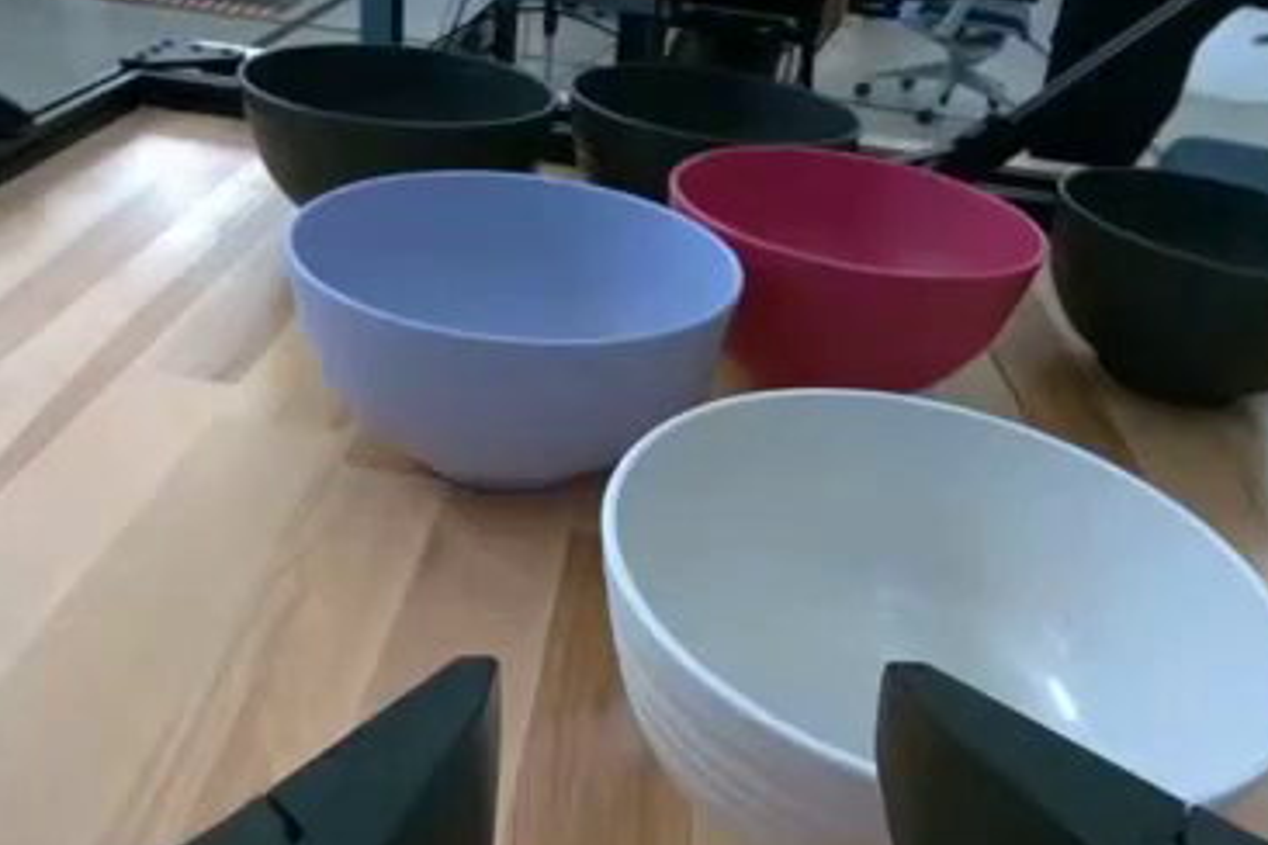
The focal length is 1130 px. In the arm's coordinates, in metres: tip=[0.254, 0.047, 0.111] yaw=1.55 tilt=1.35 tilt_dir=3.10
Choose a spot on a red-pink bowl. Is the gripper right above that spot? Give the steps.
Red-pink bowl: at (919, 240)
Spot straight below the gripper: below the image
Offset right in the image ≈ 0.141 m
Offset up in the image ≈ 0.418 m
Image right, in the arm's axes = (cos(yaw), sin(yaw)) = (cos(1.55), sin(1.55)) = (0.021, 1.000)
Image up, in the arm's axes = (-sin(yaw), cos(yaw)) = (-1.000, 0.021)
Move = offset right × image right + offset up × image up = 0.141 × (0.021, 1.000) + 0.418 × (-1.000, 0.021) = (-0.415, 0.150) m
Goal = tip + move = (0.254, 0.047) + (-0.415, 0.150) = (-0.161, 0.197) m
Length of the move = √((-0.415)² + 0.150²) = 0.441 m
Lined up (within 0.02 m)? 0.441 ≥ 0.02, so no
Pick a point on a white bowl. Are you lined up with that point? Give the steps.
White bowl: at (850, 531)
Spot straight below the gripper: below the image
Offset right in the image ≈ 0.068 m
Offset up in the image ≈ 0.184 m
Image right, in the arm's axes = (cos(yaw), sin(yaw)) = (cos(1.55), sin(1.55)) = (0.021, 1.000)
Image up, in the arm's axes = (-sin(yaw), cos(yaw)) = (-1.000, 0.021)
Move = offset right × image right + offset up × image up = 0.068 × (0.021, 1.000) + 0.184 × (-1.000, 0.021) = (-0.183, 0.072) m
Goal = tip + move = (0.254, 0.047) + (-0.183, 0.072) = (0.071, 0.119) m
Length of the move = √((-0.183)² + 0.072²) = 0.197 m
Lined up (within 0.02 m)? 0.197 ≥ 0.02, so no
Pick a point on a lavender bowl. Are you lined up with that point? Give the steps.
Lavender bowl: at (517, 303)
Spot straight below the gripper: below the image
Offset right in the image ≈ -0.036 m
Offset up in the image ≈ 0.336 m
Image right, in the arm's axes = (cos(yaw), sin(yaw)) = (cos(1.55), sin(1.55)) = (0.021, 1.000)
Image up, in the arm's axes = (-sin(yaw), cos(yaw)) = (-1.000, 0.021)
Move = offset right × image right + offset up × image up = -0.036 × (0.021, 1.000) + 0.336 × (-1.000, 0.021) = (-0.337, -0.029) m
Goal = tip + move = (0.254, 0.047) + (-0.337, -0.029) = (-0.083, 0.018) m
Length of the move = √((-0.337)² + (-0.029)²) = 0.338 m
Lined up (within 0.02 m)? 0.338 ≥ 0.02, so no
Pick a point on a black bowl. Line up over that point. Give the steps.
Black bowl: at (1228, 285)
Spot straight below the gripper: below the image
Offset right in the image ≈ 0.243 m
Offset up in the image ≈ 0.340 m
Image right, in the arm's axes = (cos(yaw), sin(yaw)) = (cos(1.55), sin(1.55)) = (0.021, 1.000)
Image up, in the arm's axes = (-sin(yaw), cos(yaw)) = (-1.000, 0.021)
Move = offset right × image right + offset up × image up = 0.243 × (0.021, 1.000) + 0.340 × (-1.000, 0.021) = (-0.335, 0.250) m
Goal = tip + move = (0.254, 0.047) + (-0.335, 0.250) = (-0.081, 0.297) m
Length of the move = √((-0.335)² + 0.250²) = 0.418 m
Lined up before moving (within 0.02 m)? 0.418 ≥ 0.02, so no
